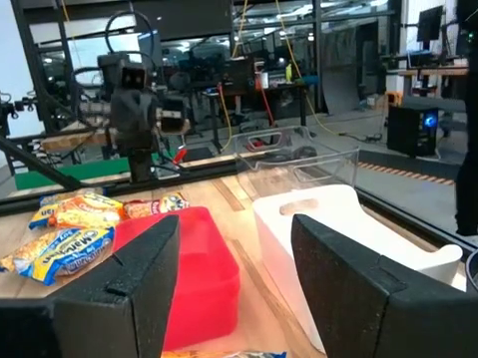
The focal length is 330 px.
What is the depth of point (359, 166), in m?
3.33
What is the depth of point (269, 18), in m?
4.62
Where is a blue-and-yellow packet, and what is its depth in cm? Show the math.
Position in the image: (78, 244)
Edges: (29, 277), (101, 229)
Size in pixels = √((101 - 29)² + (277 - 229)²) = 87 px
Actual size ≈ 11.3 cm
Distance = focal length × actual size / size in pixels = 330 × 11.3 / 87 = 42.9 cm
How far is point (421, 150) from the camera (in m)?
3.33
